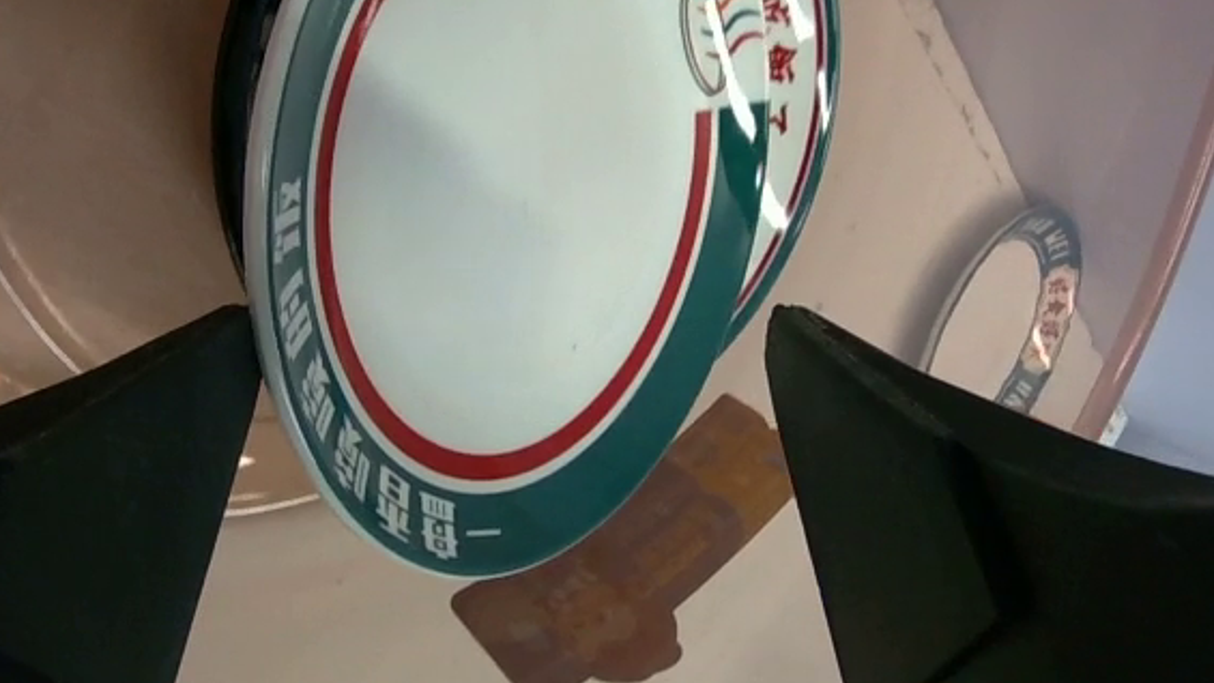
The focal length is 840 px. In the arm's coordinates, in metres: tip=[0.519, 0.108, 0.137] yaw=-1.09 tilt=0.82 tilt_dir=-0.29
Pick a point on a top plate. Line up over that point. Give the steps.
Top plate: at (518, 132)
Going straight down, the gripper lands at: (264, 171)
Error right in the picture ≈ 0.054 m
Error up in the picture ≈ 0.013 m
Picture right, in the arm's axes = (cos(yaw), sin(yaw)) = (cos(-1.09), sin(-1.09)) = (0.462, -0.887)
Picture up, in the arm's axes = (-sin(yaw), cos(yaw)) = (0.887, 0.462)
Move = error right × picture right + error up × picture up = 0.054 × (0.462, -0.887) + 0.013 × (0.887, 0.462) = (0.036, -0.042) m
New position = tip + move = (0.519, 0.108) + (0.036, -0.042) = (0.555, 0.066) m
Length of the move = √(0.036² + (-0.042)²) = 0.055 m
Already lined up (within 0.02 m)? 0.055 ≥ 0.02, so no
